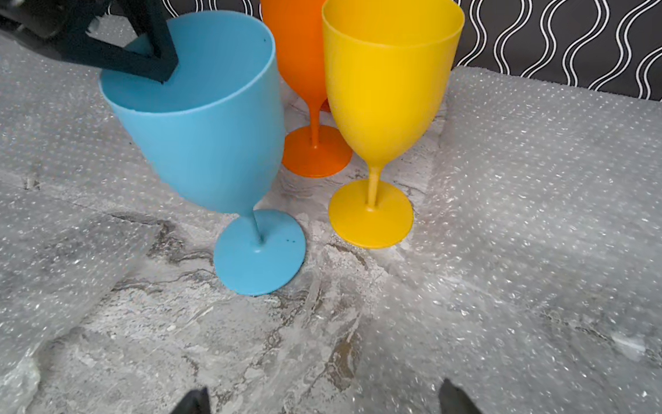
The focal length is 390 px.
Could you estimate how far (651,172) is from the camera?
0.390m

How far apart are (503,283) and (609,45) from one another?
0.339m

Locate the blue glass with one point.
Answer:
[204,131]

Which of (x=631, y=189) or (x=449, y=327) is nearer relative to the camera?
(x=449, y=327)

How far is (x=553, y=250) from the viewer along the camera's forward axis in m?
0.329

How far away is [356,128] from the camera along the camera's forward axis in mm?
254

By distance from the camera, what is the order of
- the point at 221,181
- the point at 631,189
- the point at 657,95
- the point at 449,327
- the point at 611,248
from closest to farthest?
the point at 221,181
the point at 449,327
the point at 611,248
the point at 631,189
the point at 657,95

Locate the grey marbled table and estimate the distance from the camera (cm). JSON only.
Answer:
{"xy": [271, 361], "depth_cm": 27.0}

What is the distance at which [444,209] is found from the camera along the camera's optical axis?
35.7 cm

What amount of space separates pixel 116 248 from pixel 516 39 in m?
0.493

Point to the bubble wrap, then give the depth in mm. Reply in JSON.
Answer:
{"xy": [635, 211], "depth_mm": 356}

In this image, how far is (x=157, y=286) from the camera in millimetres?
307

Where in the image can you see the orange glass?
(302, 3)

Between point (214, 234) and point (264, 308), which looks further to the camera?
point (214, 234)

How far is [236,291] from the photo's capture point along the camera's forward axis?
11.89 inches

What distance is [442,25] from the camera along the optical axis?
9.57 inches

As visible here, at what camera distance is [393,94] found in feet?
0.734

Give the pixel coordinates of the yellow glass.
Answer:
(386, 77)

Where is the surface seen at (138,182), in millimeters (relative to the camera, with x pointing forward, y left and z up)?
(378, 185, 23)

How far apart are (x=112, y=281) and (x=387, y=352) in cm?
21.2

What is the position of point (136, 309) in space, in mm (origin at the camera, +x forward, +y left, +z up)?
(294, 144, -70)

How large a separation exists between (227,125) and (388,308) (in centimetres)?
17.5
